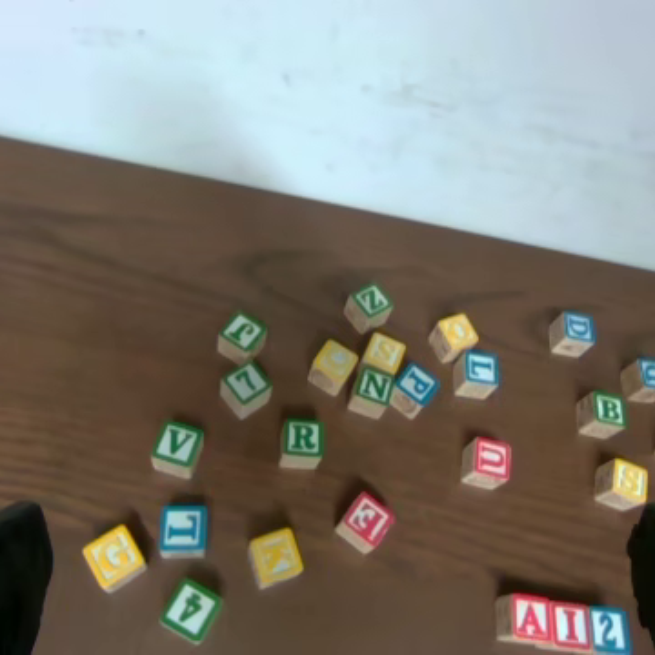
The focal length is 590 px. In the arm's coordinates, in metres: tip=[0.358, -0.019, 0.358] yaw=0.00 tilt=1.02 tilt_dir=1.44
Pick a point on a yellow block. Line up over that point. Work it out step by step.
Yellow block: at (277, 561)
Where the gripper would land: (220, 654)
Gap right in the picture ≈ 0.031 m
Gap up in the picture ≈ 0.056 m
Picture right, in the arm's axes = (cos(yaw), sin(yaw)) = (cos(0.00), sin(0.00)) = (1.000, 0.000)
Picture up, in the arm's axes = (-sin(yaw), cos(yaw)) = (0.000, 1.000)
Move = gap right × picture right + gap up × picture up = 0.031 × (1.000, 0.000) + 0.056 × (0.000, 1.000) = (0.031, 0.056) m
New position = tip + move = (0.358, -0.019) + (0.031, 0.056) = (0.389, 0.037) m
Length of the move = √(0.031² + 0.056²) = 0.064 m
Lined up before moving (within 0.02 m)? 0.064 ≥ 0.02, so no
